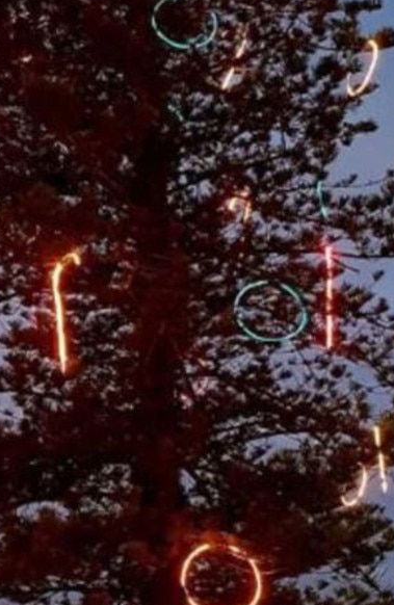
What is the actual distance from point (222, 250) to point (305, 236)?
0.80 metres

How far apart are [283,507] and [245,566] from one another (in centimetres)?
66

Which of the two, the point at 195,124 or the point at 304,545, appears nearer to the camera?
the point at 304,545

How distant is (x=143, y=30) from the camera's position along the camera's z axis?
35.5ft

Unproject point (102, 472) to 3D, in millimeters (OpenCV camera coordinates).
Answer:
(-663, 1189, 10148)

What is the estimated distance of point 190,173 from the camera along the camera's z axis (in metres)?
10.9

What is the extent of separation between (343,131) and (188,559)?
4.23 metres

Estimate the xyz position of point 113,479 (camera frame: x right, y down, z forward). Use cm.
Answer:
(-58, 124, 1014)

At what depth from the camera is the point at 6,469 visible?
398 inches

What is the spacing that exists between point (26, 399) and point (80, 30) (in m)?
2.86

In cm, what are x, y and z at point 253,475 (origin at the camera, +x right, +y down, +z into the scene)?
(39, 120, 1008)

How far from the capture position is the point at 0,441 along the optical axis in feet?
33.4

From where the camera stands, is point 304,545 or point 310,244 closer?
point 304,545

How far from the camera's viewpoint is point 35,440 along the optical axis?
10.1 meters

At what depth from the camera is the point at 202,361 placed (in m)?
10.2

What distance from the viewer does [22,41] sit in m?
11.1

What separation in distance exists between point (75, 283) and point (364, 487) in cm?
248

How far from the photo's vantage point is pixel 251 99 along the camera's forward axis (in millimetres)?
11145

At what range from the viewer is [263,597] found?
949cm

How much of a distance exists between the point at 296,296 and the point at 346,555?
1.86 m

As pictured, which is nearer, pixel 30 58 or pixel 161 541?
pixel 161 541
